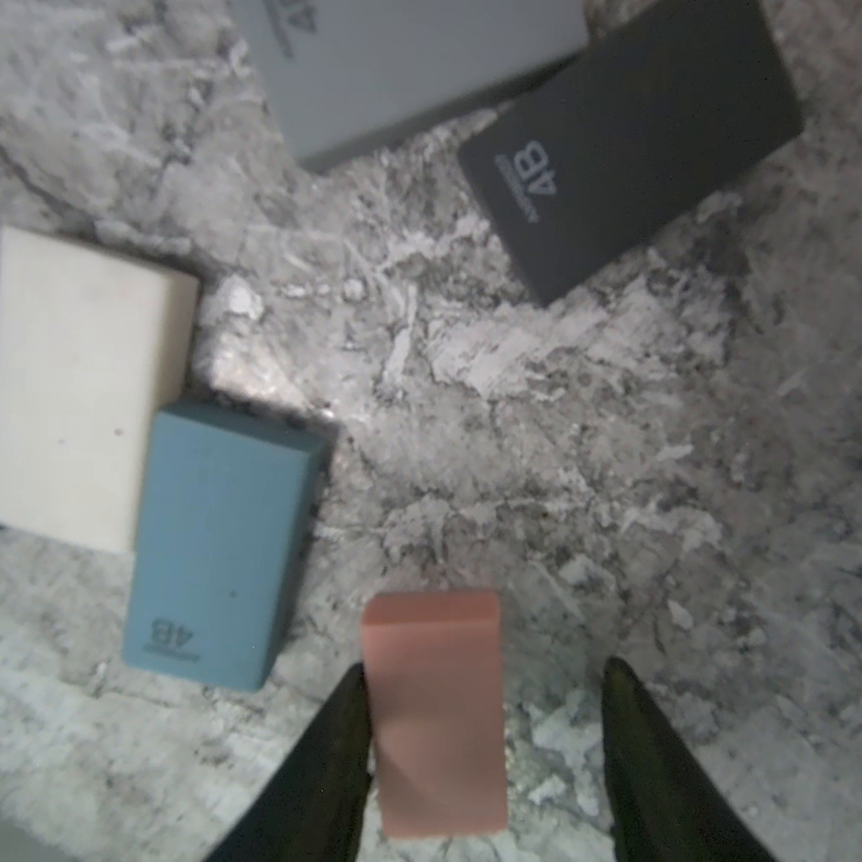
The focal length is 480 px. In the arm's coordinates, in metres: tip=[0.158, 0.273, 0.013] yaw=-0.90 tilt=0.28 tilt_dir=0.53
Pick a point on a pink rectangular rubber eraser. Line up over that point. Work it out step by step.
Pink rectangular rubber eraser: pixel (429, 636)
Where the gripper would land: (494, 695)
Offset right in the image ≈ -0.012 m
Offset up in the image ≈ 0.017 m
Image right, in the arm's axes = (cos(yaw), sin(yaw)) = (cos(-0.90), sin(-0.90)) = (0.622, -0.783)
Image up, in the arm's axes = (-sin(yaw), cos(yaw)) = (0.783, 0.622)
Move = offset right × image right + offset up × image up = -0.012 × (0.622, -0.783) + 0.017 × (0.783, 0.622) = (0.006, 0.020) m
Goal = tip + move = (0.158, 0.273) + (0.006, 0.020) = (0.164, 0.293) m
Length of the move = √(0.006² + 0.020²) = 0.021 m
Lined up before the move (within 0.02 m)? 0.021 ≥ 0.02, so no
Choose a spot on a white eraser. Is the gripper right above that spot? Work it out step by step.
White eraser: pixel (88, 312)
Where the gripper would land: (494, 695)
Offset right in the image ≈ -0.063 m
Offset up in the image ≈ 0.069 m
Image right, in the arm's axes = (cos(yaw), sin(yaw)) = (cos(-0.90), sin(-0.90)) = (0.622, -0.783)
Image up, in the arm's axes = (-sin(yaw), cos(yaw)) = (0.783, 0.622)
Move = offset right × image right + offset up × image up = -0.063 × (0.622, -0.783) + 0.069 × (0.783, 0.622) = (0.015, 0.092) m
Goal = tip + move = (0.158, 0.273) + (0.015, 0.092) = (0.173, 0.365) m
Length of the move = √(0.015² + 0.092²) = 0.093 m
Lined up (within 0.02 m)? 0.093 ≥ 0.02, so no
